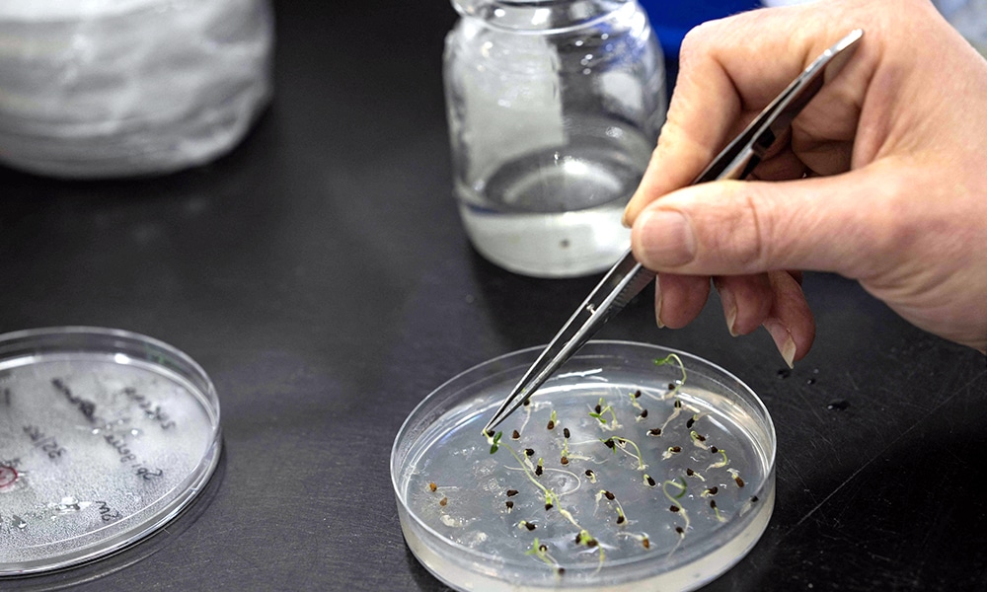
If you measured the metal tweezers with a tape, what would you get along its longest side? 13.0 centimeters
